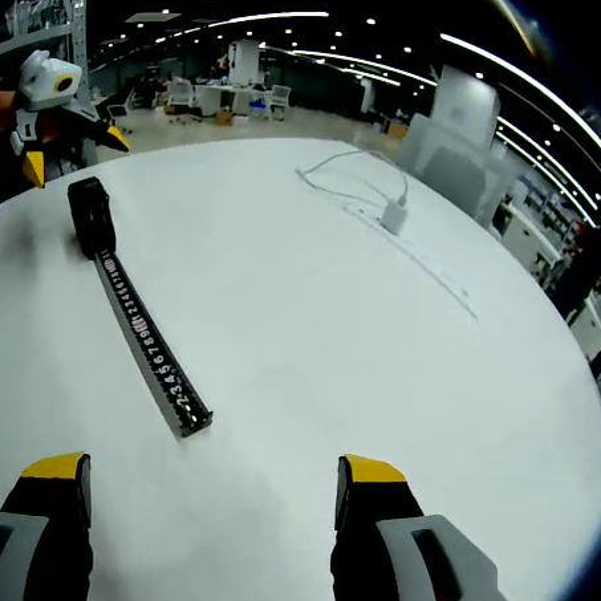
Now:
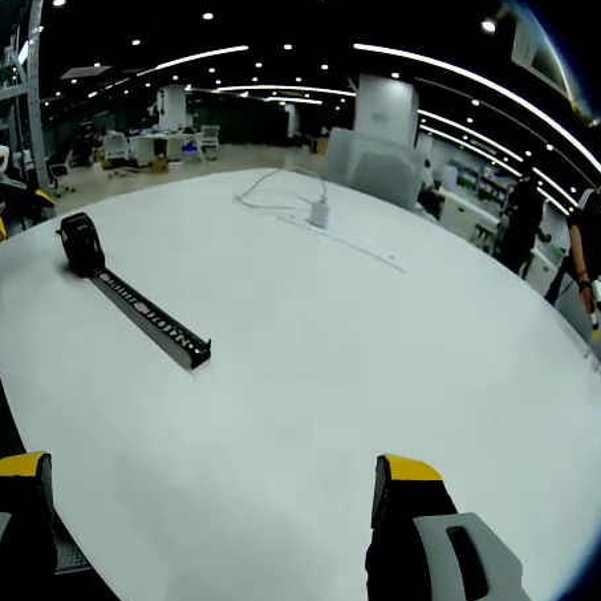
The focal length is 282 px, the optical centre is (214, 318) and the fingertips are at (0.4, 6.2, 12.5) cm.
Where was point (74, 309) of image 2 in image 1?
[68, 299]
